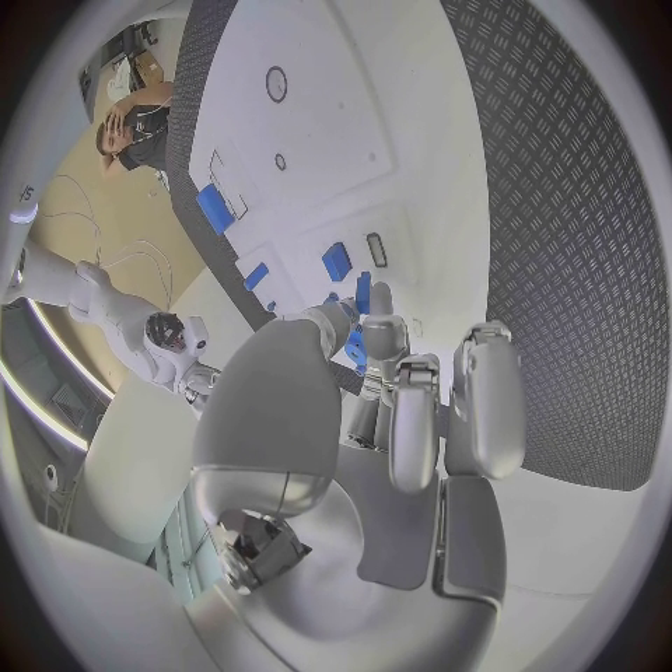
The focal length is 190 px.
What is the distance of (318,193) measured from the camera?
132 millimetres

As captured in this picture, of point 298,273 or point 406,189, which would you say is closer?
point 406,189

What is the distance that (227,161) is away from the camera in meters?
0.148

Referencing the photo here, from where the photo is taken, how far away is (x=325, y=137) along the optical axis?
99 millimetres

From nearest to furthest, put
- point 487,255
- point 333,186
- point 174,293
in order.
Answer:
point 487,255
point 333,186
point 174,293

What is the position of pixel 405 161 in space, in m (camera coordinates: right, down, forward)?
(0.038, -0.081, 0.088)

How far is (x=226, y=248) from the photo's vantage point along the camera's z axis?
34.9 cm

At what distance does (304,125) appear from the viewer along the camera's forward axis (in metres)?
0.098

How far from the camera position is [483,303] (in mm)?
112

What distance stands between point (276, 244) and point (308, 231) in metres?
0.067

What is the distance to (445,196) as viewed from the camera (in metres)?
0.088

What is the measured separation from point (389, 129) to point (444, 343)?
5.58 inches

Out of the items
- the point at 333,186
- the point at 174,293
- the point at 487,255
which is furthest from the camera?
the point at 174,293

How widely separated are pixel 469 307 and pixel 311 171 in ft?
0.468

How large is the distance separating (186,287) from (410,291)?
2018 millimetres

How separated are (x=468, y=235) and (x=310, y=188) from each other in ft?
0.387

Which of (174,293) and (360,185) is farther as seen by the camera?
(174,293)

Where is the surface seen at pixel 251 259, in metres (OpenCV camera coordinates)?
(-0.135, -0.097, 0.267)

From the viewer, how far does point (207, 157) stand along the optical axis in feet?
0.588

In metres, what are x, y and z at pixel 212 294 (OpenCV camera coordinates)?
(-1.133, -0.311, 1.467)

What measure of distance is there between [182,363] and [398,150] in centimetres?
39.3

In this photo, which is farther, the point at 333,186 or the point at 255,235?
the point at 255,235

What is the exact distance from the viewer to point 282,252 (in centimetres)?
21.9
